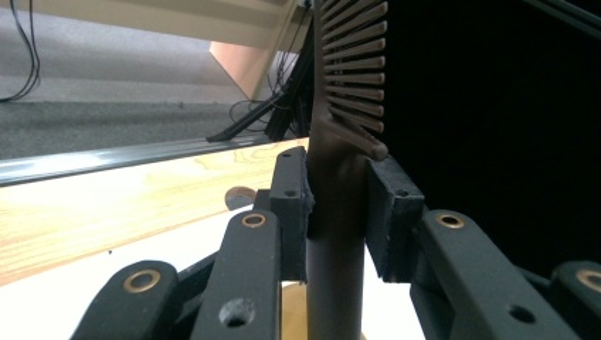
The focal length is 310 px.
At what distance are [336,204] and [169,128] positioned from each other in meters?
1.48

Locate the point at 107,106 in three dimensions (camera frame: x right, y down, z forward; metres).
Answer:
(-0.853, -0.279, 1.345)

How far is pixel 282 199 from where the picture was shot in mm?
80

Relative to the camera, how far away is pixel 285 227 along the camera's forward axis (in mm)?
81

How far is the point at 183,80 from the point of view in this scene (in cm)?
175.7

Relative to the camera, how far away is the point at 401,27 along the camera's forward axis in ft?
3.63

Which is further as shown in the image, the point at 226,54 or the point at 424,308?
the point at 226,54

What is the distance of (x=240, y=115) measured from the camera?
174.8 cm

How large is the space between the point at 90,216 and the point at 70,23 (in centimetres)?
195.5

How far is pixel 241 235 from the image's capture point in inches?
2.70

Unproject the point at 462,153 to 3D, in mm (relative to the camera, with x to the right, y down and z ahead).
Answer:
(556, -57, 1052)

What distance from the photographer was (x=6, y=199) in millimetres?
255

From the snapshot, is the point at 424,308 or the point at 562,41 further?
the point at 562,41

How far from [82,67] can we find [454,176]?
1.71 metres

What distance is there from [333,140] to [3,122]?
1449mm

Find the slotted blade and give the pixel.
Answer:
(355,64)

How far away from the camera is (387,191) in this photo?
0.261ft
